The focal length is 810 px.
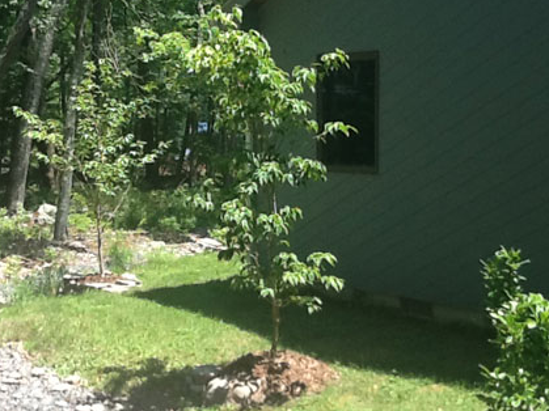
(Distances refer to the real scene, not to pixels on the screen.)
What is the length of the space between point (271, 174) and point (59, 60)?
21.2 meters

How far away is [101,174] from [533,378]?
7.87 metres

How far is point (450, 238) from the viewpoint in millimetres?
8523

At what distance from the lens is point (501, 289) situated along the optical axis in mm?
5507

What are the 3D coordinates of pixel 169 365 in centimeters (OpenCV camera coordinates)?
(-96, 147, 739)

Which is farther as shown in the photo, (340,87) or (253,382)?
(340,87)

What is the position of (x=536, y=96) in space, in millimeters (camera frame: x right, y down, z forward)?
(2519, -1051, 7742)

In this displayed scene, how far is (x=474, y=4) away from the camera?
27.1 feet

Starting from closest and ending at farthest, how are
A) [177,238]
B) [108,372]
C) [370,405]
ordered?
[370,405] → [108,372] → [177,238]

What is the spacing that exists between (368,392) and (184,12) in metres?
18.4

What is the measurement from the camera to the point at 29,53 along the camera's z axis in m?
20.0

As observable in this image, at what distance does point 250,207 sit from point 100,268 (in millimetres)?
5692

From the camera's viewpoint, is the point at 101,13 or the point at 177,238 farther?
the point at 101,13

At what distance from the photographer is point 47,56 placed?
17.4 m

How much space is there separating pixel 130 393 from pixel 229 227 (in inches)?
66.1

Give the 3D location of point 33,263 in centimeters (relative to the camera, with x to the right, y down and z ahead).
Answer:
(-409, 99, 1376)

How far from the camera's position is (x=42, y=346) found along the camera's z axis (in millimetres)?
8289

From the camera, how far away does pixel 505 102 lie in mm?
8007

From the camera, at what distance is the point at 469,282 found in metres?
8.37

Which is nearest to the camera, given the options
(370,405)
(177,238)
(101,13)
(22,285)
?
(370,405)

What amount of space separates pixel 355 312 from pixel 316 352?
68.0 inches

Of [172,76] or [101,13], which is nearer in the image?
[172,76]

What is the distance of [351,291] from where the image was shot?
971 centimetres
